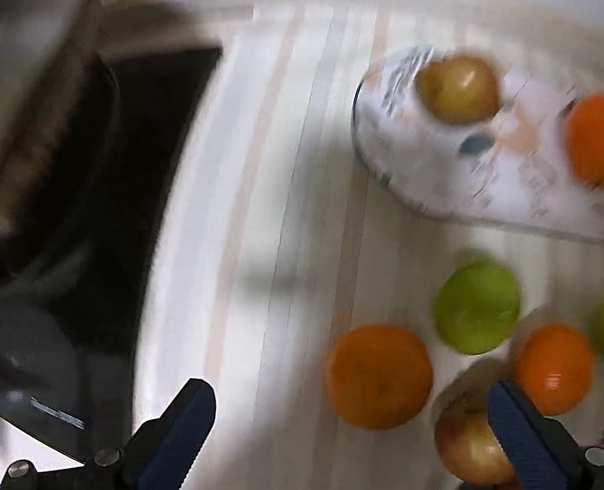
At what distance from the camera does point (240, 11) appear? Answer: 33.3cm
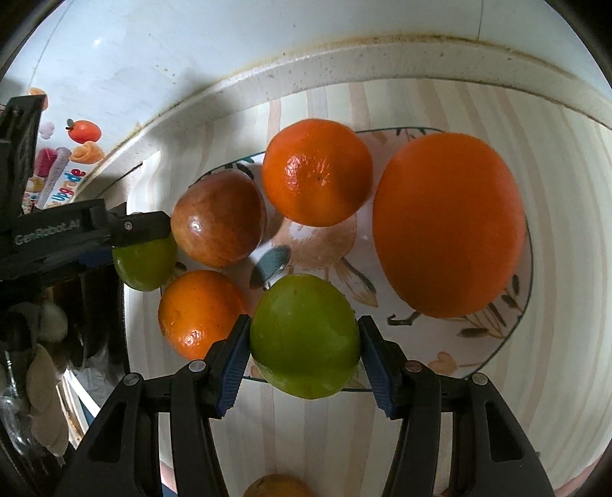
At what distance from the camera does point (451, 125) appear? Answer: 13.8cm
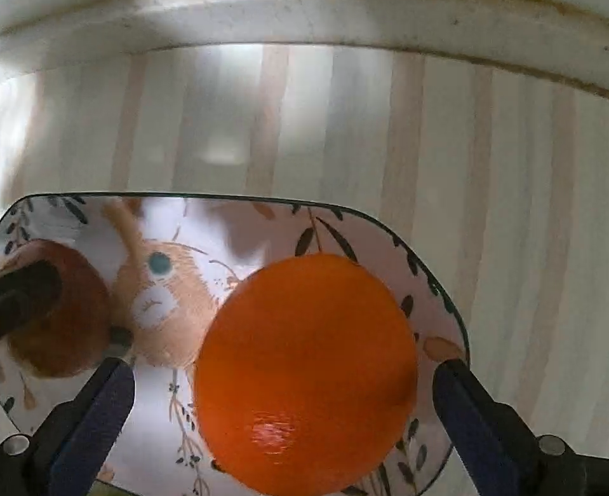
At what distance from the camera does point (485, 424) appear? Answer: 7.7cm
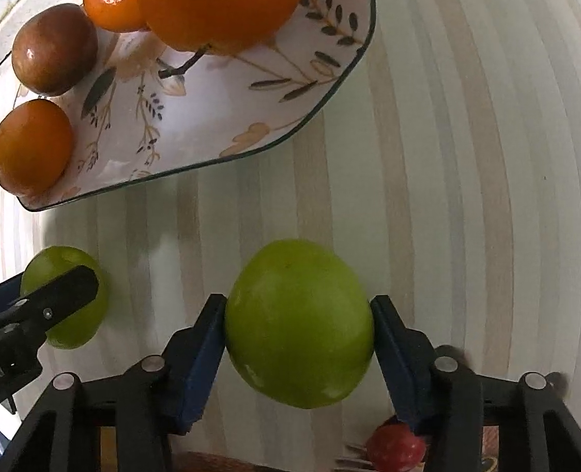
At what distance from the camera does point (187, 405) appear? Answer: 6.9cm
